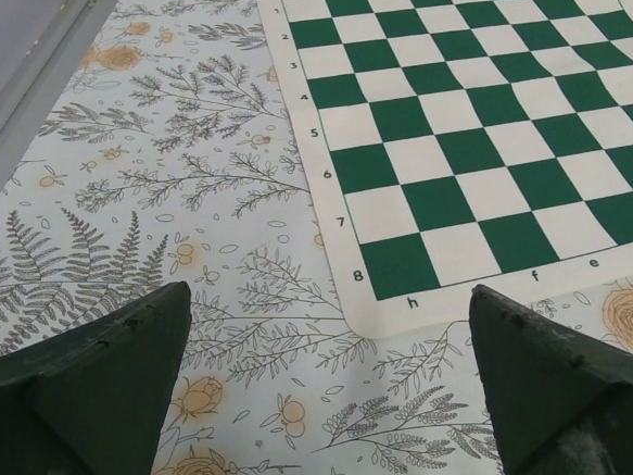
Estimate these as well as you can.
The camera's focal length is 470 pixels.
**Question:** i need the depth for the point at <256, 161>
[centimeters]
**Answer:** 30.9 cm.

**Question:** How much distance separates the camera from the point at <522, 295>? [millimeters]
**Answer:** 255 mm.

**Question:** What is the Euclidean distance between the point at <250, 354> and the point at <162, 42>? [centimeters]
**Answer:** 27.2 cm.

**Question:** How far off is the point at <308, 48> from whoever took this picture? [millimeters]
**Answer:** 373 mm.

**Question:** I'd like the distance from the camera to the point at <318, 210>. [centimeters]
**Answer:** 28.6 cm.

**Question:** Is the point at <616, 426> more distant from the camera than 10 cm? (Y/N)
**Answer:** N.

